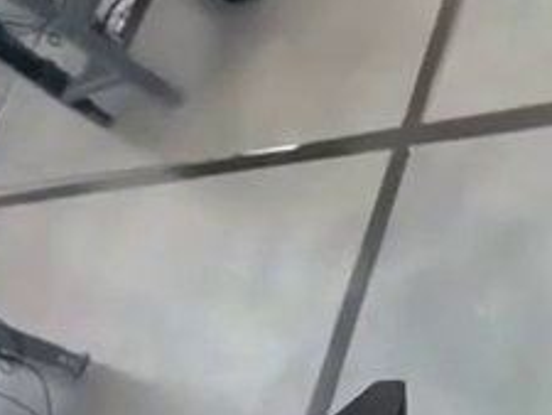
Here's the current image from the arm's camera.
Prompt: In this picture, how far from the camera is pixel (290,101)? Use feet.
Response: Depth: 9.4 feet.

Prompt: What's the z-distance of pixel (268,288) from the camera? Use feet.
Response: Somewhere near 7.9 feet.

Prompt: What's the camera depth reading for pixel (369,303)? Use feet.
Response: I'd say 6.7 feet.

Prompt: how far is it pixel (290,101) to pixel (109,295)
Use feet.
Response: roughly 3.3 feet

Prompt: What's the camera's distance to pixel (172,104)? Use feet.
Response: Somewhere near 11.6 feet.

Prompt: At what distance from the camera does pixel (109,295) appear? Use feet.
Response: Maybe 10.3 feet.

